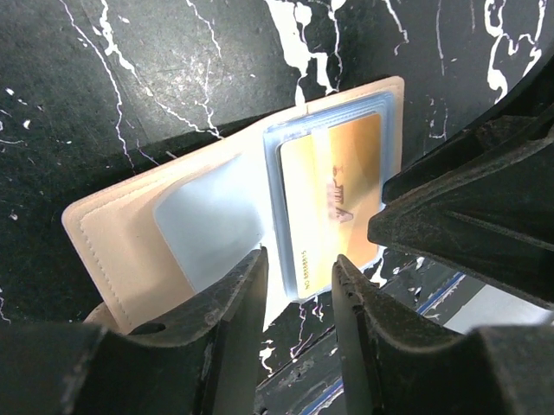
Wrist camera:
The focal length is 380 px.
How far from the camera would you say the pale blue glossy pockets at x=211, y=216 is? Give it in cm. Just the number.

15.1

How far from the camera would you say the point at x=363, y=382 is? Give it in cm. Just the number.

6.8

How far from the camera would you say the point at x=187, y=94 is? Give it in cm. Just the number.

13.3

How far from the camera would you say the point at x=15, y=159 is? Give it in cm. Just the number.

11.4

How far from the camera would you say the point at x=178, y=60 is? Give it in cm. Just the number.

12.6

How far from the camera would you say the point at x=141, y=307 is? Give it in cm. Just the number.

14.8

